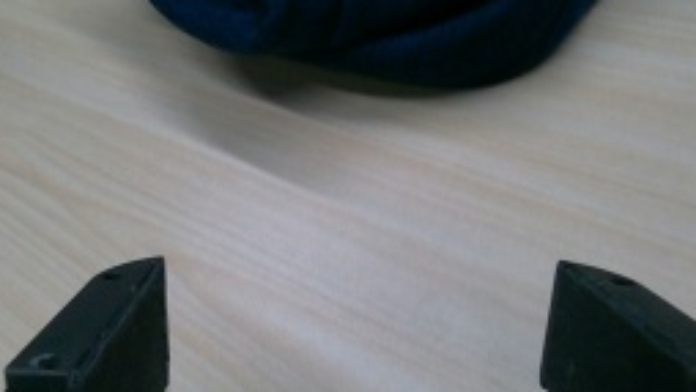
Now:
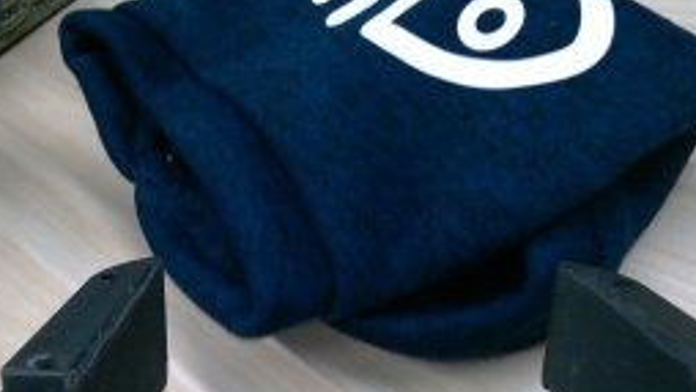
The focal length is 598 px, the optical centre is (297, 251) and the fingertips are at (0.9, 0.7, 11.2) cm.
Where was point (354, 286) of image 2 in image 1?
out of view
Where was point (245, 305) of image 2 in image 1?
[259, 11]
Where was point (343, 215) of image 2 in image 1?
out of view
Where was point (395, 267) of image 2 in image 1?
out of view
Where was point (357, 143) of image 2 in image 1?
out of view
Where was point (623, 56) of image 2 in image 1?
out of view
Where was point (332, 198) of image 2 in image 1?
out of view
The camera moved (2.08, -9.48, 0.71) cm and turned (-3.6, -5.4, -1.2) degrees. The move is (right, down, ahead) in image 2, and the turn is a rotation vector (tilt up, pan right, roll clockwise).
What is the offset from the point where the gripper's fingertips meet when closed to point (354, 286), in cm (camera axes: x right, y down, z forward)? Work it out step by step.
In image 1: out of view, so can't triangulate
Estimated depth ≈ 16.2 cm
Right of the camera = (x − centre x) × depth ÷ focal length = (354 − 297) × 16.2 ÷ 598 = 1.5 cm
Down from the camera = (y − centre y) × depth ÷ focal length = (286 − 251) × 16.2 ÷ 598 = 0.9 cm
From the fingertips = (right, down, depth) − fingertips = (1.5, 0.9, 16.2) − (0.9, 0.7, 11.2) = (0.6, 0.2, 5.0) cm
Between the fingers? no
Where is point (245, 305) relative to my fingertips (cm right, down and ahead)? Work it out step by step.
In image 1: (259, 11)
Lens distortion: small
Corrected for the turn = (259, 11) rotated by (3.6, 5.4, 1.2) degrees = (321, -34)
Shift in y = -34 − 305 = -339 px
Pixels from centre = -34 − 251 = -285 px
Depth = (focal length × move down − pixels from centre × move ahead) ÷ shift = (598 × (-9.48) − (-285) × 0.71) ÷ (-339) = (-5669.04 − (-202.35)) ÷ (-339) = -5466.69 ÷ (-339) = 16.1 cm
Right of the camera = (x − centre x) × depth ÷ focal length = (245 − 297) × 16.1 ÷ 598 = -1.4 cm
Down from the camera = (y − centre y) × depth ÷ focal length = (305 − 251) × 16.1 ÷ 598 = 1.5 cm
From the fingertips = (right, down, depth) − fingertips = (-1.4, 1.5, 16.1) − (0.9, 0.7, 11.2) = (-2.3, 0.8, 4.9) cm
Between the fingers? no
